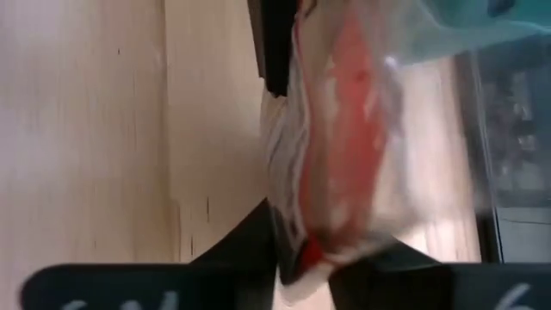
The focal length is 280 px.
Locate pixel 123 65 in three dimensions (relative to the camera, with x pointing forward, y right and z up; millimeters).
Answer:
(142, -77, 47)

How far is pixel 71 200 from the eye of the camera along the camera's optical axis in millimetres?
124

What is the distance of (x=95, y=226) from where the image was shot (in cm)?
12.9

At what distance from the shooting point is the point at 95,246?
0.127 meters

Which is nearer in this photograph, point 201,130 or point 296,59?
point 296,59

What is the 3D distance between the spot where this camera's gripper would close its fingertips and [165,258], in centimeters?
8.3

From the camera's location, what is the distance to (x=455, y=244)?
323 millimetres

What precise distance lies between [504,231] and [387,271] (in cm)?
41.8

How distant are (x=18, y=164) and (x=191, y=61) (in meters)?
0.096

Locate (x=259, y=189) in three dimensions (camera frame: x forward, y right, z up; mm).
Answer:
(180, -9, -21)

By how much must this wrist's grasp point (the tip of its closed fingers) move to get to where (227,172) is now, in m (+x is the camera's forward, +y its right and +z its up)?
(0.060, -0.038, 0.009)

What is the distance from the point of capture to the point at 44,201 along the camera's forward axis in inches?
4.69

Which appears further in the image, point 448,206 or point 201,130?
point 448,206

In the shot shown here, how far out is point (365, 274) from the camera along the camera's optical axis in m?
0.065

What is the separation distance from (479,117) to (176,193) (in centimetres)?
39.6

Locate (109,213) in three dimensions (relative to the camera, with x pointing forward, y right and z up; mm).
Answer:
(132, -78, -27)

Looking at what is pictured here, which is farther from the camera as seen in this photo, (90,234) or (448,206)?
(448,206)

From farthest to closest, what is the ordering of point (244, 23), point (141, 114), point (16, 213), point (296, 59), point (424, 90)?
point (424, 90), point (244, 23), point (141, 114), point (16, 213), point (296, 59)

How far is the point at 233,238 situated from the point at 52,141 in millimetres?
107

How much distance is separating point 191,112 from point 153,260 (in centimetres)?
8.2

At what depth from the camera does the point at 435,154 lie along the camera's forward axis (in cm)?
31.7

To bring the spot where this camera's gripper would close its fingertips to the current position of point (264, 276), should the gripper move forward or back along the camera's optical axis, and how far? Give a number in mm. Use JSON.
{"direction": "back", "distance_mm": 44}

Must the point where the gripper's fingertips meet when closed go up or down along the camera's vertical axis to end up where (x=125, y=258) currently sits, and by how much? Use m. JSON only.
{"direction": "down", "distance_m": 0.031}

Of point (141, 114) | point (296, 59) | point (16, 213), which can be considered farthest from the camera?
point (141, 114)

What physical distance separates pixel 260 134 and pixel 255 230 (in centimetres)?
11.8

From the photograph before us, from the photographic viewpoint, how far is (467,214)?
1.149 ft

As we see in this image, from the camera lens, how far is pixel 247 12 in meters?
0.190
